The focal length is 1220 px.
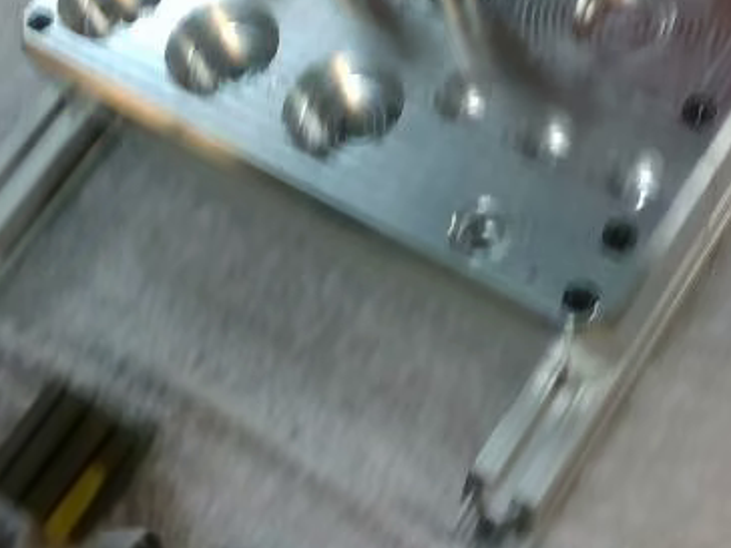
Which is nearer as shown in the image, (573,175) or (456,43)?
(573,175)

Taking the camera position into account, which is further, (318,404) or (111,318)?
(111,318)

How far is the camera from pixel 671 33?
380 mm

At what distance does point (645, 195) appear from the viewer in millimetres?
358

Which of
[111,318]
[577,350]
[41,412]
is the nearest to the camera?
[577,350]

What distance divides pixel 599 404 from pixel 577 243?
0.174 feet

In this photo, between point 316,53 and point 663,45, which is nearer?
point 663,45

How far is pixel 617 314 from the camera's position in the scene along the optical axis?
348 millimetres

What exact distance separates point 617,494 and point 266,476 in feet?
0.38

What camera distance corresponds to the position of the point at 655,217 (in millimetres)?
354

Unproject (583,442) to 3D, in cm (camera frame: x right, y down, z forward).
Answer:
(6.7, 5.2, 37.7)

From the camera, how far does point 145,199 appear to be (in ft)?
1.54

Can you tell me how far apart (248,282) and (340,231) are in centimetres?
4.5

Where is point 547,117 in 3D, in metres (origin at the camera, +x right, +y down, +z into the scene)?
(0.056, -0.049, 0.378)

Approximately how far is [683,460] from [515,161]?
107mm

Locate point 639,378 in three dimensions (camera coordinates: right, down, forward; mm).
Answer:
(88, 34, 393)

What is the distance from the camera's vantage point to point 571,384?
37.8cm

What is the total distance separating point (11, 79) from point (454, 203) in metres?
0.23

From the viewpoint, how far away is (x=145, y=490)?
1.365 ft

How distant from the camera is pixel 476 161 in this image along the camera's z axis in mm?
379

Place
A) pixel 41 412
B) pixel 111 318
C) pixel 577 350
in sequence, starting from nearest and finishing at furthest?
pixel 577 350 → pixel 41 412 → pixel 111 318

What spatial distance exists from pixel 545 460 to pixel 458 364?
53mm

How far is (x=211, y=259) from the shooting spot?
1.485 feet
